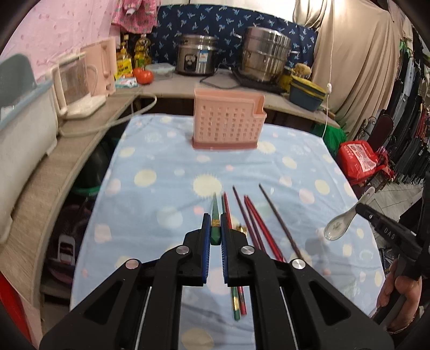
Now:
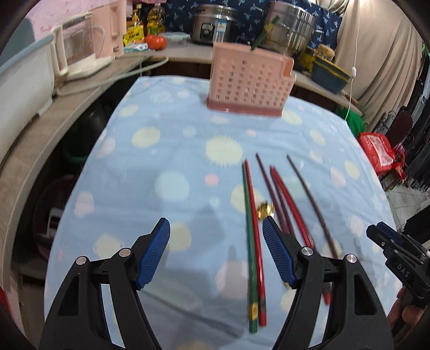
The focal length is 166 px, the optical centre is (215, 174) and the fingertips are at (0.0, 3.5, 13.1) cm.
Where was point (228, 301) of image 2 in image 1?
[217, 296]
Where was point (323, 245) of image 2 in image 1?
[290, 254]
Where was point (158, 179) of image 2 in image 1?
[158, 212]
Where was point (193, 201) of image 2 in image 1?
[185, 226]
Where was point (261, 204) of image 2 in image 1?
[236, 226]
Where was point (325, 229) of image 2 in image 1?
[291, 241]
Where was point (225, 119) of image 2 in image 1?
[208, 158]
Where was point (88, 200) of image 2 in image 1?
[105, 230]
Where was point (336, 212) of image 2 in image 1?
[303, 226]
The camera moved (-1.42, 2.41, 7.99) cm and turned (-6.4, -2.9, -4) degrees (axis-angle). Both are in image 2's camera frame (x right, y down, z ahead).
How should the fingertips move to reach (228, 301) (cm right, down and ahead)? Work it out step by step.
Match in image 1: (217, 296)
Lens distortion: too large to triangulate
Estimated depth ≈ 14.0 cm
Right of the camera ≈ 1.4 cm
Down from the camera ≈ 13.7 cm
From the fingertips = (right, down, depth) − fingertips = (1.4, 13.7, 14.0) − (0.0, 3.5, 13.1) = (1.4, 10.2, 0.9) cm
Between the fingers? no
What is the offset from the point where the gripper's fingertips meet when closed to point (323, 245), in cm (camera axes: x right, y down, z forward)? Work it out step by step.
Match in image 1: (290, 254)
Lens distortion: too large to triangulate
Estimated depth ≈ 18.8 cm
Right of the camera ≈ 15.8 cm
Down from the camera ≈ 10.4 cm
From the fingertips = (right, down, depth) − fingertips = (15.8, 10.4, 18.8) − (0.0, 3.5, 13.1) = (15.8, 6.9, 5.7) cm
Between the fingers? no
